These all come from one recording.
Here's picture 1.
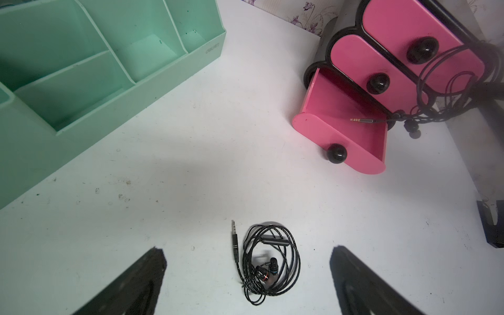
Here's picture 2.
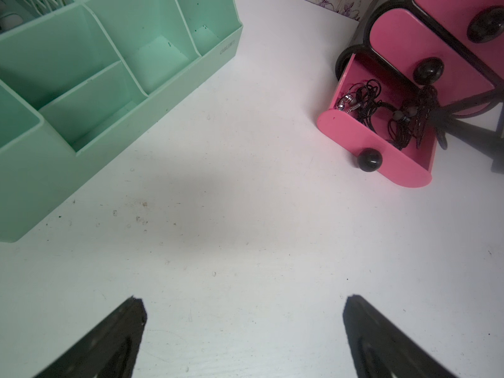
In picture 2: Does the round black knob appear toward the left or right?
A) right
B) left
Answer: A
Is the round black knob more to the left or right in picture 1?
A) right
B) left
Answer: A
